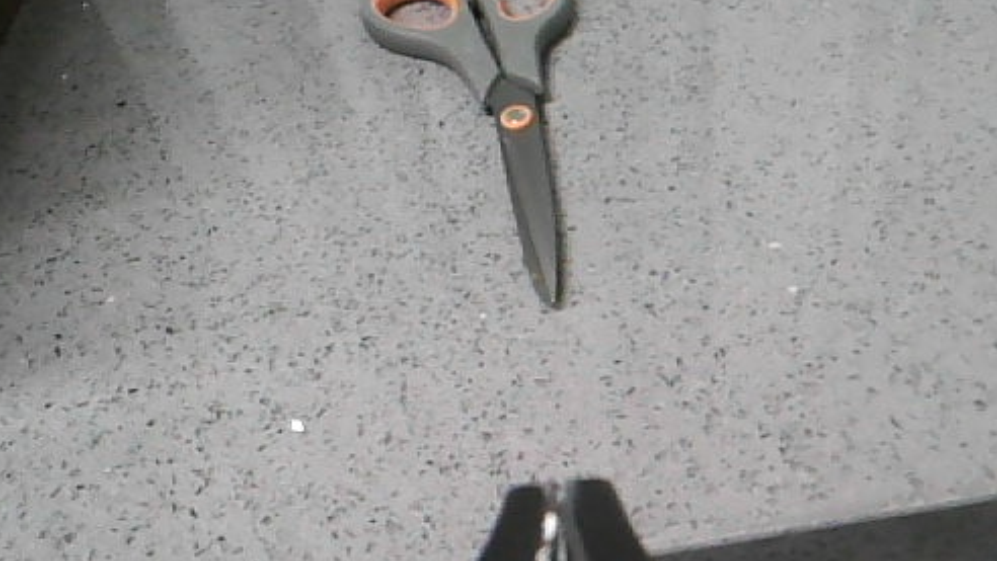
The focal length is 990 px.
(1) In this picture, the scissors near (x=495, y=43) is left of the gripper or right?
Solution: left
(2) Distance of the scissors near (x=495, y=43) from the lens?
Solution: 366 millimeters
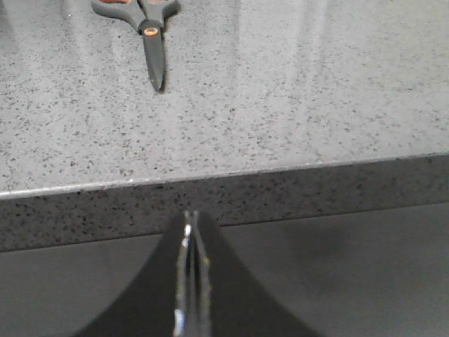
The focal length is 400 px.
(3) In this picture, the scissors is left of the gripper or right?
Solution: left
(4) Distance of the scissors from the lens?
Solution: 358 millimeters
